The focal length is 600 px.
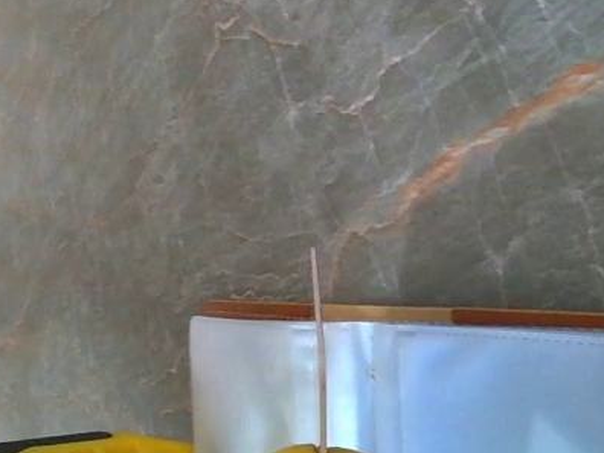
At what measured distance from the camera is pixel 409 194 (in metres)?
0.140

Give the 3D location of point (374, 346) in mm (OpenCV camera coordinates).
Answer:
(17, 29, 139)

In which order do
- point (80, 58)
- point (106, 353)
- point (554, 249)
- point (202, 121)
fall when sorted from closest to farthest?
point (554, 249) → point (202, 121) → point (106, 353) → point (80, 58)

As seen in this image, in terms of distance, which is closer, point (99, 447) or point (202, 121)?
point (99, 447)

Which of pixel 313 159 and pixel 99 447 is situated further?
pixel 99 447

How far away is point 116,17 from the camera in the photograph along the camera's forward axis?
0.272 metres

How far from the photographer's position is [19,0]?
38.8cm

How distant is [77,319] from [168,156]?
0.387 ft

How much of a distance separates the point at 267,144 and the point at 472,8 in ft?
0.247

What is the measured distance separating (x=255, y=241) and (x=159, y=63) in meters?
0.096

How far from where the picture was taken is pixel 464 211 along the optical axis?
0.128 m

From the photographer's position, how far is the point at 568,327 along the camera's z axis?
10.7 centimetres

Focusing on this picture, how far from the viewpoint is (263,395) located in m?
0.162

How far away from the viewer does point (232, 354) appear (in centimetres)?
17.3

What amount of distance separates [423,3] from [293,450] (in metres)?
0.103

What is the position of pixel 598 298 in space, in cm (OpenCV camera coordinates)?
(5.4, 1.3, 10.5)

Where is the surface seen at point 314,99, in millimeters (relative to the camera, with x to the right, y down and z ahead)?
(4, -35, 167)

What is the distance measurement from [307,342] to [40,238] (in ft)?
0.805

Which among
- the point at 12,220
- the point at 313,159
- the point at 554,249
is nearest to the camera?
the point at 554,249

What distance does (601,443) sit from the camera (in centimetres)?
9.7

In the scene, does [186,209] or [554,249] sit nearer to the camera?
[554,249]

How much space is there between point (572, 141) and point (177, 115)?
0.154 meters

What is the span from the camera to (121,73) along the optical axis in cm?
26.7
